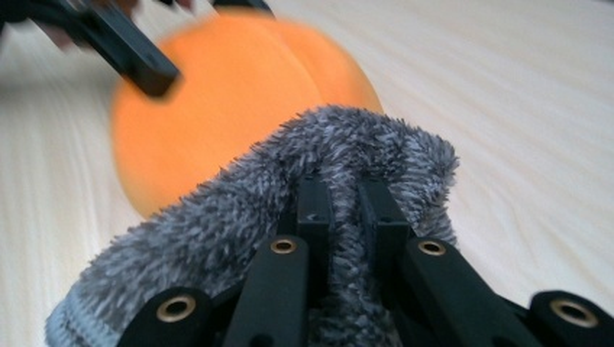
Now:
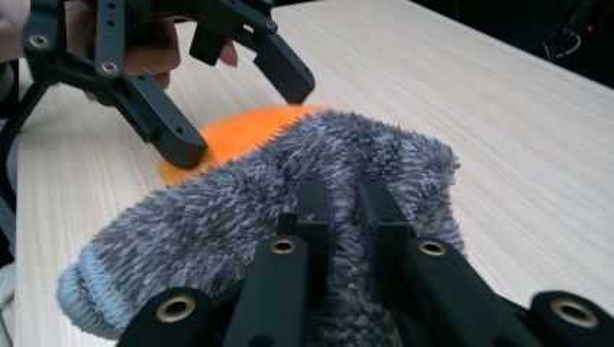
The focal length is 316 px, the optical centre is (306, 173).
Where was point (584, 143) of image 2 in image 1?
[595, 60]
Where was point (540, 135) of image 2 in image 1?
[546, 56]
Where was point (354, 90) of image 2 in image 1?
[340, 29]
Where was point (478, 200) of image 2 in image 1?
[480, 123]
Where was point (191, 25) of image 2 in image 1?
out of view
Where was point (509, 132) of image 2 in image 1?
[511, 56]
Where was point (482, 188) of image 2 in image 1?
[485, 112]
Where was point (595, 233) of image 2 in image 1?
[612, 146]
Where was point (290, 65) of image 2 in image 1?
out of view
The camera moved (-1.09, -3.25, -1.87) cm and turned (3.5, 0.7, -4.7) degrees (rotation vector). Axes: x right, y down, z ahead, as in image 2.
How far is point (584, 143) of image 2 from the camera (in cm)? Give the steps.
Match in image 1: (595, 60)
Lens distortion: small
Corrected for the turn = (595, 60) rotated by (-3.5, -0.7, 4.7) degrees = (590, 105)
Parallax in y = 105 − 143 = -38 px
Pixels from centre = 105 − 173 = -68 px
Depth = (focal length × move down − pixels from centre × move ahead) / parallax = (316 × (-3.25) − (-68) × (-1.87)) / (-38) = (-1027 − 127.16) / (-38) = -1154.16 / (-38) = 30.4 cm
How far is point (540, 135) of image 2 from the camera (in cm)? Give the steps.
Match in image 1: (546, 56)
Lens distortion: small
Corrected for the turn = (546, 56) rotated by (-3.5, -0.7, 4.7) degrees = (543, 98)
Parallax in y = 98 − 135 = -37 px
Pixels from centre = 98 − 173 = -75 px
Depth = (focal length × move down − pixels from centre × move ahead) / parallax = (316 × (-3.25) − (-75) × (-1.87)) / (-37) = (-1027 − 140.25) / (-37) = -1167.25 / (-37) = 31.5 cm
